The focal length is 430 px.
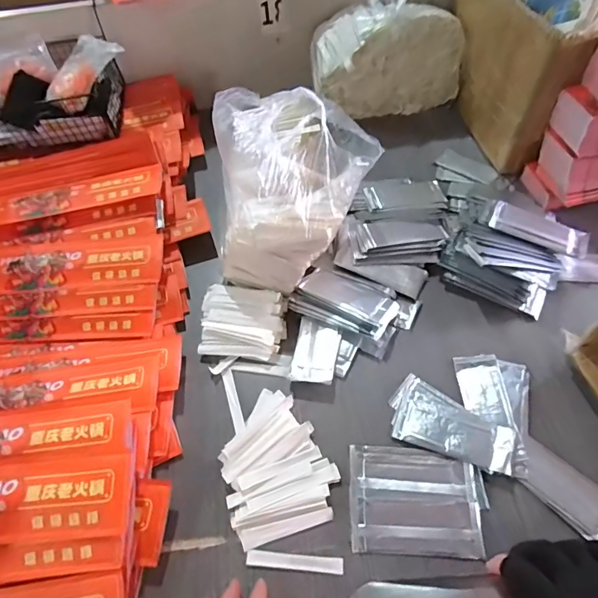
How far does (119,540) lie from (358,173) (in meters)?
0.455

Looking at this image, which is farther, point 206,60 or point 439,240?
point 206,60

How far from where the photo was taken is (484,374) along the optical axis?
1.654 ft

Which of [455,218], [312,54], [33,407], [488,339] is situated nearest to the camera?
[33,407]

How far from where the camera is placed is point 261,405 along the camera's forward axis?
496 millimetres

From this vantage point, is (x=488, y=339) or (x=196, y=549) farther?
(x=488, y=339)

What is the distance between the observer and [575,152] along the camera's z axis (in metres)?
0.583

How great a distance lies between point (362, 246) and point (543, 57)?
0.327m

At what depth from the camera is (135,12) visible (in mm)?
700

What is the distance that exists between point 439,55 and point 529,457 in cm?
64.1

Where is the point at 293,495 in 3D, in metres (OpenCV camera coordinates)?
(-0.005, 0.199, 0.441)

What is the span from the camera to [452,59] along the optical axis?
743 mm

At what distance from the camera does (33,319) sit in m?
0.558

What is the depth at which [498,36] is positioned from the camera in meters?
0.616

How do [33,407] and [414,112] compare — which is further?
[414,112]

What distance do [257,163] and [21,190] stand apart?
0.386 meters

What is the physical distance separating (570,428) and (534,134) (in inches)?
16.63

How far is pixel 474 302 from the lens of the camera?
0.566 meters

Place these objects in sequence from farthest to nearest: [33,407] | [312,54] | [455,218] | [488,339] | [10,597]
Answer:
[312,54] → [455,218] → [488,339] → [33,407] → [10,597]

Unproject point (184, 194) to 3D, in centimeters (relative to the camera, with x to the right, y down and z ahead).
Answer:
(-17.4, -16.0, 66.2)

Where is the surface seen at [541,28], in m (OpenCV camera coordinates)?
(0.302, -0.336, 0.541)

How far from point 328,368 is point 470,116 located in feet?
1.770

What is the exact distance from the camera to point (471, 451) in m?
0.453
